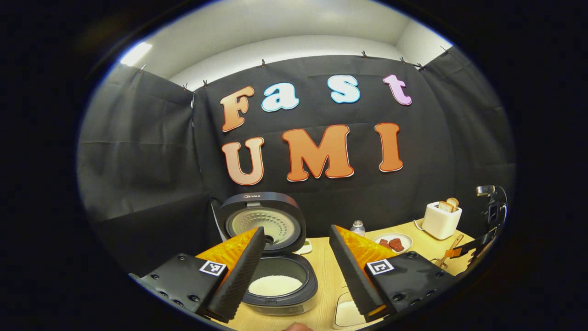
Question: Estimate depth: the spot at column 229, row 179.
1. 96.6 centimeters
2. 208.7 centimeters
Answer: 1

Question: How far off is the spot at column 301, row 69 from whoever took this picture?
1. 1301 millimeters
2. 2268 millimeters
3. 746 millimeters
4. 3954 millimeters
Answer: 3

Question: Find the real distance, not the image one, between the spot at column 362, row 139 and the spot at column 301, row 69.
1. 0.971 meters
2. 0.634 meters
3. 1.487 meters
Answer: 2

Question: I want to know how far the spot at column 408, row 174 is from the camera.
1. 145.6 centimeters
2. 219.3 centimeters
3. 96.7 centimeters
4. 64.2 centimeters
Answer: 4

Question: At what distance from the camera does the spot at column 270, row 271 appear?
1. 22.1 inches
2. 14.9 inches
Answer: 2

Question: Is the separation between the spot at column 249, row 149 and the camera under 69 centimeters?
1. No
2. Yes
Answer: 1

